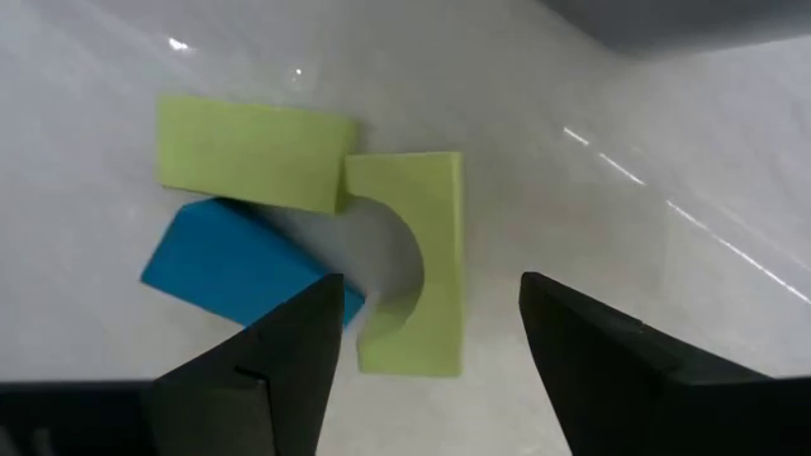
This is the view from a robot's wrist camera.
* **remaining fingertip advance to the lime green block at (251,152):** 1.0 inches
* **the lime green block at (251,152) left-right relation to gripper:** Left
* **lateral correction for the blue block at (226,265):** Left
* **the blue block at (226,265) depth along approach from the fingertips:** 0.6 inches
